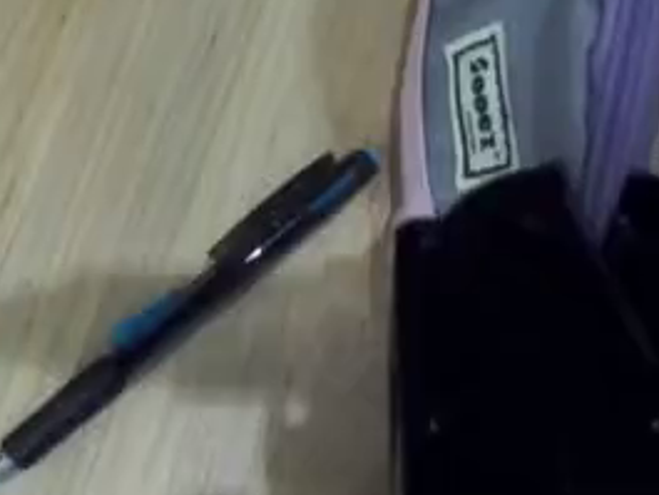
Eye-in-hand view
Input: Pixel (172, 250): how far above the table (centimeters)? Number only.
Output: 0.0
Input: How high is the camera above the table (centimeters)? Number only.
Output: 27.2
